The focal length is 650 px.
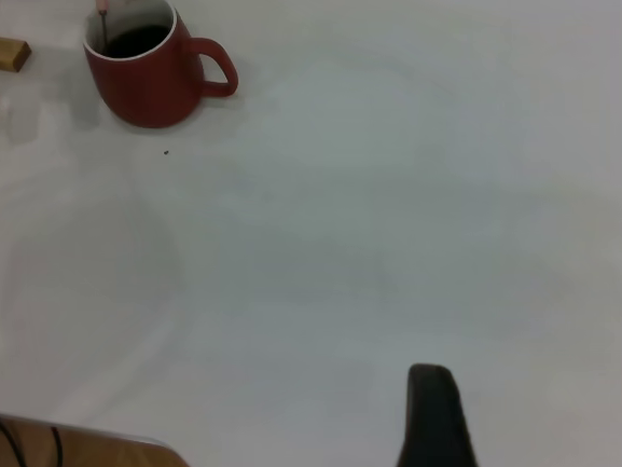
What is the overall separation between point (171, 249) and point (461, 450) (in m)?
0.471

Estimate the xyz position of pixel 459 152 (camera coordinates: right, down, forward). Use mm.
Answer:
(132, -72, 581)

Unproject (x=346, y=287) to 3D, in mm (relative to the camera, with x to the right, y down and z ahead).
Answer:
(28, 43, 520)

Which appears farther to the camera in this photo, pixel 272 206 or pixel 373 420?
pixel 272 206

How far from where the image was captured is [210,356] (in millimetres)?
496

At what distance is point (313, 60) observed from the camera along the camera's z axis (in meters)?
0.643

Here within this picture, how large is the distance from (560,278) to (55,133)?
45.9cm

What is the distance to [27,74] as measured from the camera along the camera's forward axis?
650 millimetres

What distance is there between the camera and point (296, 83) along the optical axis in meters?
0.630

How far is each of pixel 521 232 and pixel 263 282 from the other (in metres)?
0.214

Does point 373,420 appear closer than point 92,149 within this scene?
Yes

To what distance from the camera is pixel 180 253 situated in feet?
1.777

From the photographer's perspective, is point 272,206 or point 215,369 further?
point 272,206

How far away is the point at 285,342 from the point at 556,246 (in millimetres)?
231

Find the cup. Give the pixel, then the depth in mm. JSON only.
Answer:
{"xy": [140, 72], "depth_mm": 537}

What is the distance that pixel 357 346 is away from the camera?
0.495 meters

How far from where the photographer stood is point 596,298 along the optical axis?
1.661ft

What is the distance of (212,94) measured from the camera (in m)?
0.614
